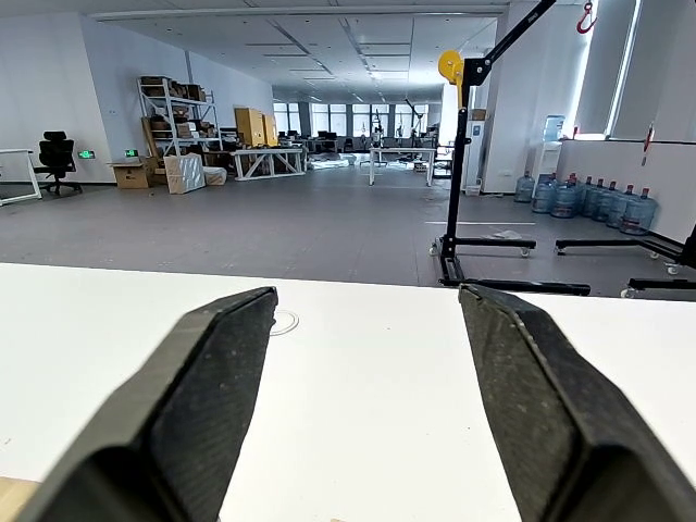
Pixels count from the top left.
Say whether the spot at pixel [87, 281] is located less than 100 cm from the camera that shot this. yes
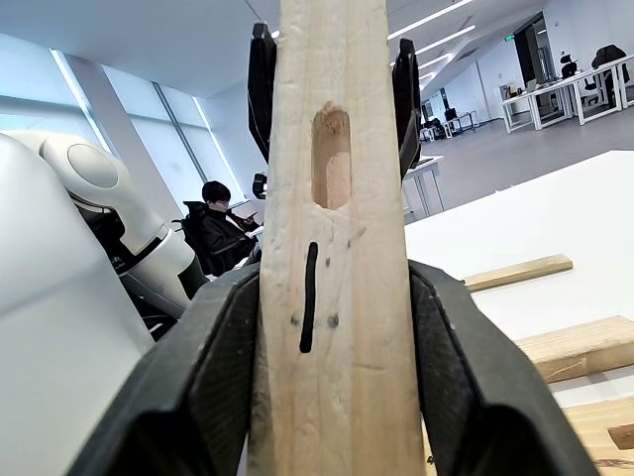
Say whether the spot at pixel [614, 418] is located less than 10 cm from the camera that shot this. no
